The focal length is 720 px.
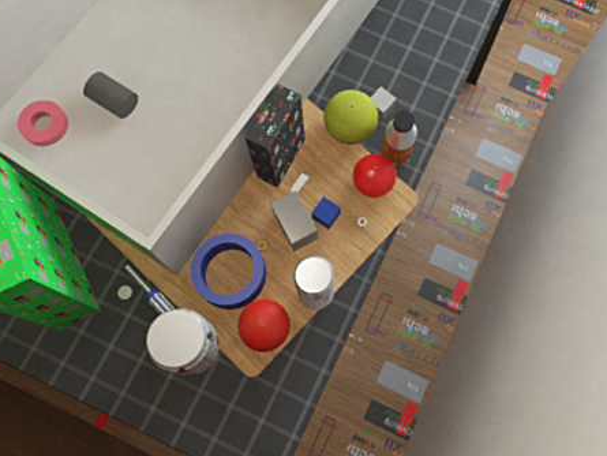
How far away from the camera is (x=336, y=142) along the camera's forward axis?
3.753 feet

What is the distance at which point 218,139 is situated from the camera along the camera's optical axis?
1149 mm

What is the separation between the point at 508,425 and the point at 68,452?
0.882 metres

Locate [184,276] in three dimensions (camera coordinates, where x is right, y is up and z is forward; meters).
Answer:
(-0.174, -0.070, 1.100)

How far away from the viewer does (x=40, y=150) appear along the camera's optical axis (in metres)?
1.156

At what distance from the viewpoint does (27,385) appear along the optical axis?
1.871m

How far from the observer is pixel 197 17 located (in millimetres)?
1207

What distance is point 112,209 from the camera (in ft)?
3.698

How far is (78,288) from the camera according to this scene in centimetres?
103.0

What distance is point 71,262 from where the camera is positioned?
41.80 inches

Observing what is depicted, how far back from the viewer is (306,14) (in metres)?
1.201

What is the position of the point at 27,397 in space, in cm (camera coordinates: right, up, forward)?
(-63.5, -38.9, 178.7)

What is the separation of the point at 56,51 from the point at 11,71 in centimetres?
8.8

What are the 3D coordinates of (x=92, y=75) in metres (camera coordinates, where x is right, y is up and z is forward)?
(-0.325, 0.236, 1.135)
